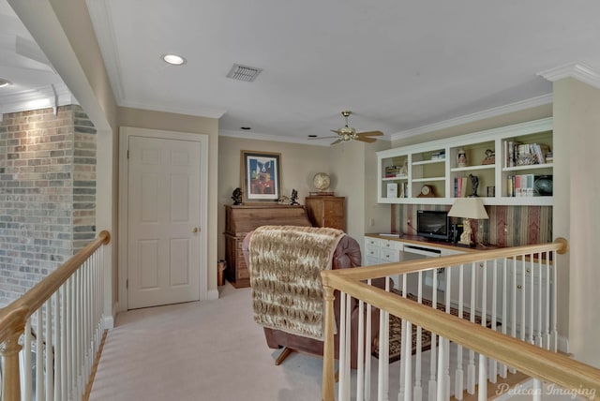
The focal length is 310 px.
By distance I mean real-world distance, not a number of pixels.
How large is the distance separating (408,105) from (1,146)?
4489 millimetres

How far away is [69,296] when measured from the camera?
167 centimetres

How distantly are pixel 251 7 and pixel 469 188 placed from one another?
3.41m

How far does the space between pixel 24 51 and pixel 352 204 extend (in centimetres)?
436

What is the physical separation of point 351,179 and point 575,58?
3.28m

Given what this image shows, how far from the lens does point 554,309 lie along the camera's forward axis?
2531 mm

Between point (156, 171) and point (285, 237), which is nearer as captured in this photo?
point (285, 237)

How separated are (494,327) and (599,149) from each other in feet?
6.20

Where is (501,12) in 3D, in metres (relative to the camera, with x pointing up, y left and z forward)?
(1.11, -1.19, 1.83)

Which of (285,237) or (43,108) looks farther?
(43,108)

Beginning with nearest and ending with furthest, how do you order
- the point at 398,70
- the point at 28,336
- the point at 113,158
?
1. the point at 28,336
2. the point at 398,70
3. the point at 113,158

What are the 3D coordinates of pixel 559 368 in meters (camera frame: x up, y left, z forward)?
(-0.39, -0.60, 0.72)

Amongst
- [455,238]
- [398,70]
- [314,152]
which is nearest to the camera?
[398,70]

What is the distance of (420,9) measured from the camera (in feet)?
5.94

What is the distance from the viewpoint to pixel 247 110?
3.82m

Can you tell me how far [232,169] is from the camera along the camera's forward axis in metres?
5.02

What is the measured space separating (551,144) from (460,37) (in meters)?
2.07

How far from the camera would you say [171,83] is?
2.95 m

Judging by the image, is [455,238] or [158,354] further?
[455,238]

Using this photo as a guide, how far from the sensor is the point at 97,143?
2887 millimetres

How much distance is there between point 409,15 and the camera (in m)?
1.87

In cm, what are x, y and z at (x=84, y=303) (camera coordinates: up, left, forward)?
(-69, 144, 208)

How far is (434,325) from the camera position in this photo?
97 centimetres
